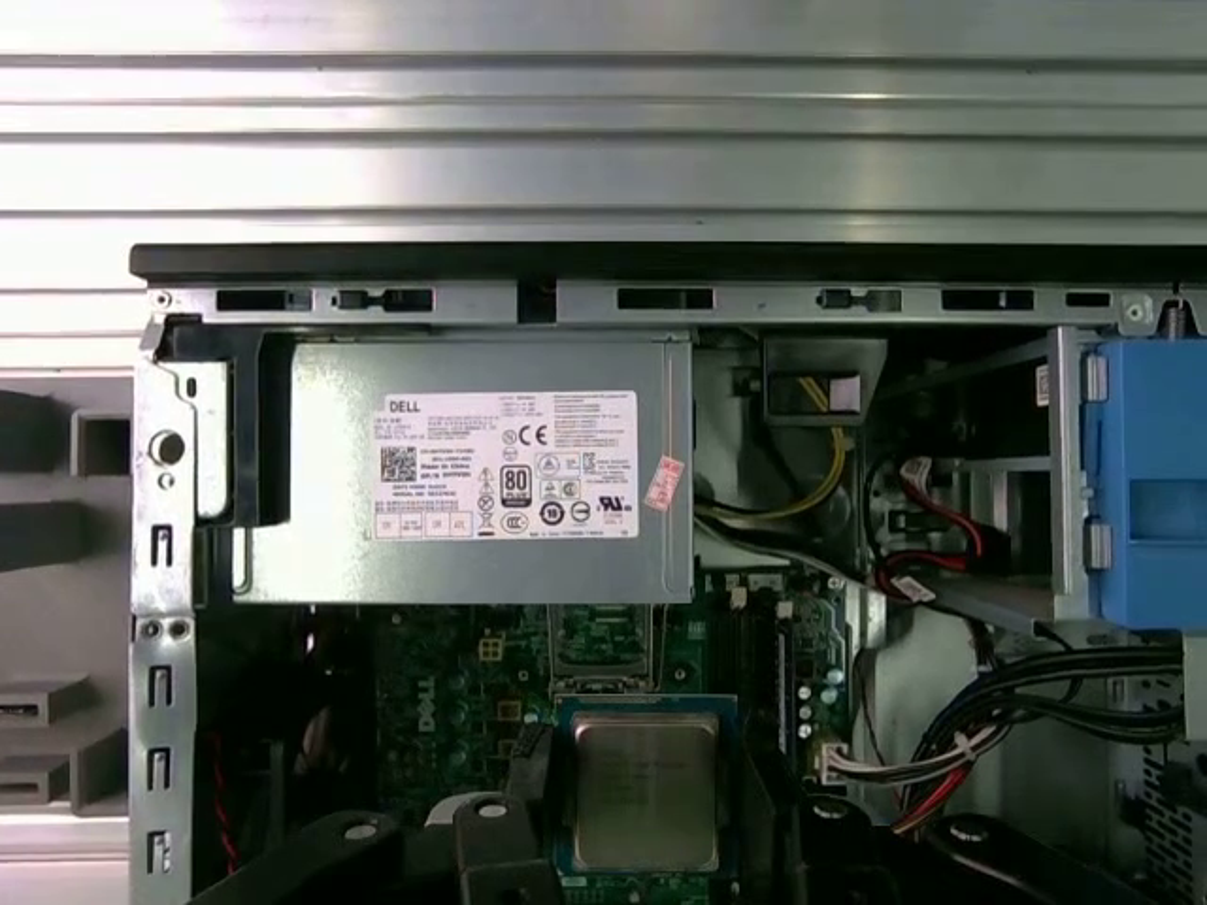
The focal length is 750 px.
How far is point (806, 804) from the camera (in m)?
0.114
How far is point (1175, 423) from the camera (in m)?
0.208
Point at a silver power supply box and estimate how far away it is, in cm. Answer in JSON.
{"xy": [472, 466], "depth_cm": 21.7}
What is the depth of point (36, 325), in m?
0.375
